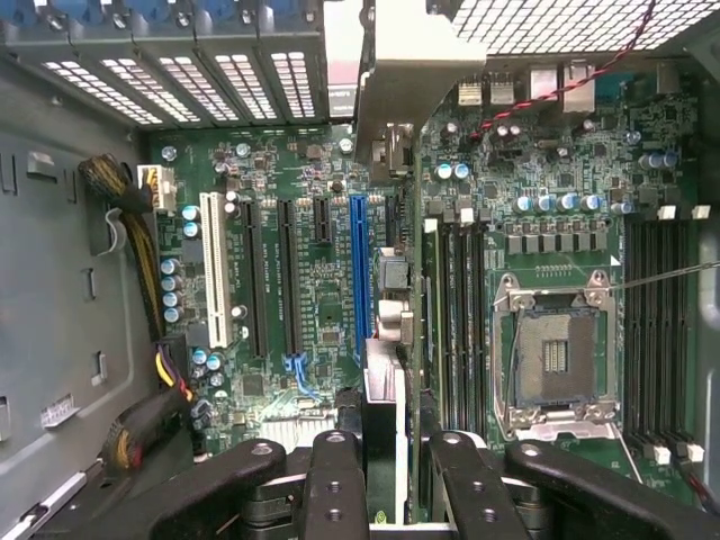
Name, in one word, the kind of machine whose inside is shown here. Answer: Computer
What's the range from the camera to pixel (435, 176)? Answer: Estimated at 25.6 cm.
What's the depth to the spot at (384, 411)? Answer: Roughly 12.1 cm from the viewpoint.
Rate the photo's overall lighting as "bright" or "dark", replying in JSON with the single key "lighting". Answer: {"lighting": "bright"}
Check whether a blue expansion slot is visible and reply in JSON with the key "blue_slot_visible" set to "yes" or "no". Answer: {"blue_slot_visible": "yes"}
Tell me: pixel (558, 423) or pixel (39, 410), which is nearer the camera? Answer: That would be pixel (39, 410).
How far back from the lens is the open processor socket at (558, 356)? Answer: Looks like 26.8 cm.
